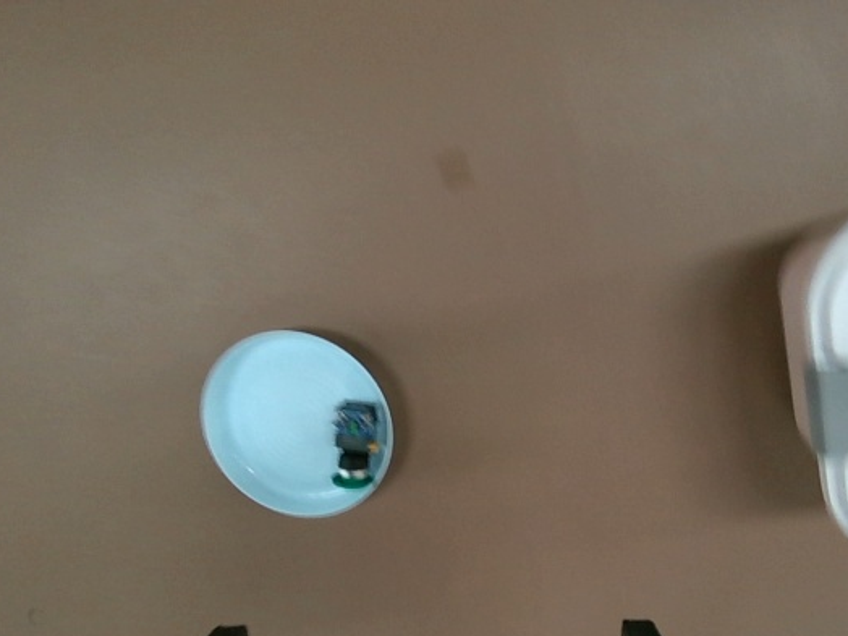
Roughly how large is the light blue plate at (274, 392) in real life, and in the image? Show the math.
Real size ≈ 18.9 cm
Opposite edges: (225, 351), (368, 495)
Size in pixels = √((368 − 225)² + (495 − 351)²) = 203 px
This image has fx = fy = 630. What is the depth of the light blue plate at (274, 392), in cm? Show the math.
Distance from the camera = focal length × real size / size in pixels = 630 × 18.9 / 203 = 58.7 cm
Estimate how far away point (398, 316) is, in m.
0.57
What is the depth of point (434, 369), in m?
0.58
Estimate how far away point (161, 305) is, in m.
0.59
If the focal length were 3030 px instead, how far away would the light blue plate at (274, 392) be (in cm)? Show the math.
Distance from the camera = focal length × real size / size in pixels = 3030 × 18.9 / 203 = 282.1 cm
